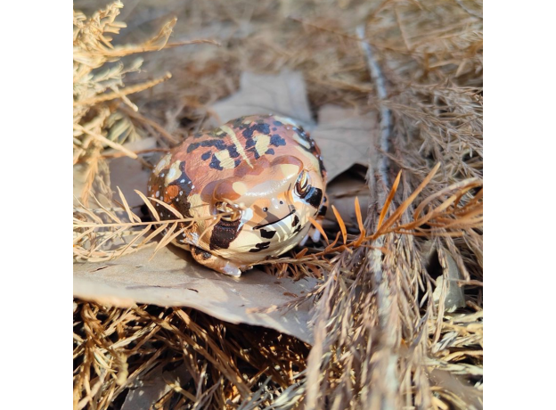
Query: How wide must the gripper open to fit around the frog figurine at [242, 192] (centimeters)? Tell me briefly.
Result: Best guess: 5.2 cm.
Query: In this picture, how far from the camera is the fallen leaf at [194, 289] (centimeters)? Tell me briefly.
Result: About 15.0 cm.
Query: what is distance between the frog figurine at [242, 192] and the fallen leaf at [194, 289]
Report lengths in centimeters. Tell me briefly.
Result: Approximately 3.0 cm.
